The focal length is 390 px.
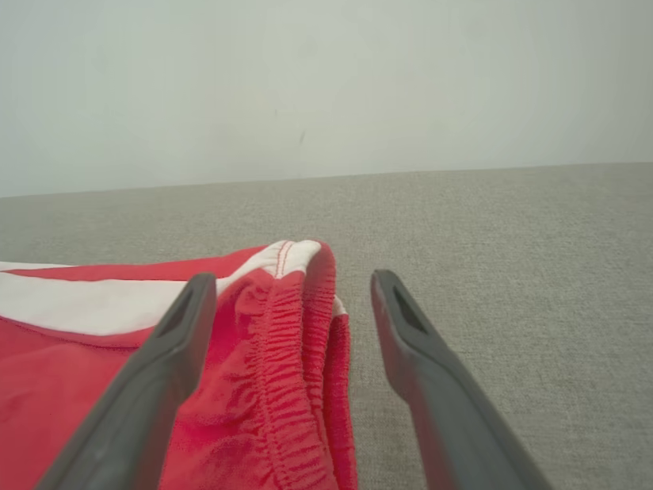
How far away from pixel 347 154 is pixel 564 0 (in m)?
0.303

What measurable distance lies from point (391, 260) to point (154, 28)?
480 millimetres

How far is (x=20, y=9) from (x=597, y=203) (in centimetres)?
74.0

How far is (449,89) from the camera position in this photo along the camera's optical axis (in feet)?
1.692

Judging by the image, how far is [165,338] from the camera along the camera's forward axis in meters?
0.084

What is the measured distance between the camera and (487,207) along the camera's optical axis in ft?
1.041

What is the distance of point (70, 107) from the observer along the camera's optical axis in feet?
1.924

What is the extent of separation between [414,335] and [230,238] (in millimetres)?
241

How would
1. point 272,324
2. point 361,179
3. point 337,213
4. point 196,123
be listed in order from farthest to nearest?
point 196,123
point 361,179
point 337,213
point 272,324

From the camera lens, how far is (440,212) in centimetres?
31.6

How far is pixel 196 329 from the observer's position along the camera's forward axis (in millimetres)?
89

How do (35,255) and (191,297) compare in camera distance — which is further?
(35,255)

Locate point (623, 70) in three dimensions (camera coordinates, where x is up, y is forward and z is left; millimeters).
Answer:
(208, 480, -355)

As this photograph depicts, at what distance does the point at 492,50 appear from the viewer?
1.605ft

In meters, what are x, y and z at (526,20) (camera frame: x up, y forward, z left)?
(0.261, 0.470, -0.232)

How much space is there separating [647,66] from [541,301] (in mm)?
439

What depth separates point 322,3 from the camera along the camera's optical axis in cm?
48.7

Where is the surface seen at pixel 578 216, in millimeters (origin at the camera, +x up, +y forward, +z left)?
(21, 294, -186)

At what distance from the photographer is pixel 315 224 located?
12.37 inches

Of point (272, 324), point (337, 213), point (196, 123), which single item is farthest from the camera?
point (196, 123)

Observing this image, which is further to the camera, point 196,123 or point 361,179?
point 196,123

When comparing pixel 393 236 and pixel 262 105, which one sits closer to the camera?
pixel 393 236

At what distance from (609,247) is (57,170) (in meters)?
0.762
